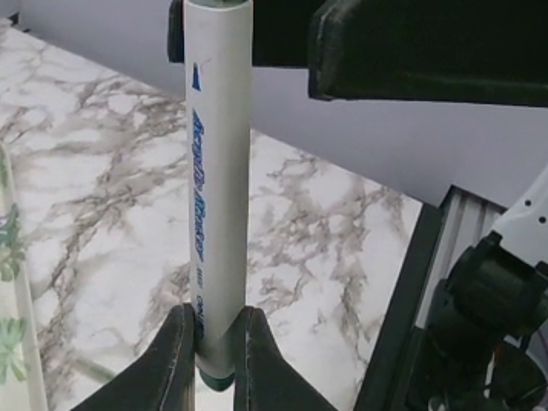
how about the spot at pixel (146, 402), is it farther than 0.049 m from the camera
yes
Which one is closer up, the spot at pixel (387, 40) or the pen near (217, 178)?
The spot at pixel (387, 40) is nearer.
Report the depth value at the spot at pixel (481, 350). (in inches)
Maybe 22.8 in.
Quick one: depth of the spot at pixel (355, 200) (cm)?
Depth: 80.0 cm.
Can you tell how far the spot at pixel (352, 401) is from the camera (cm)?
Estimated at 54.3 cm.
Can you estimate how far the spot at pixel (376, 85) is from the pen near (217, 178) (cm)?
I get 3.9 cm.
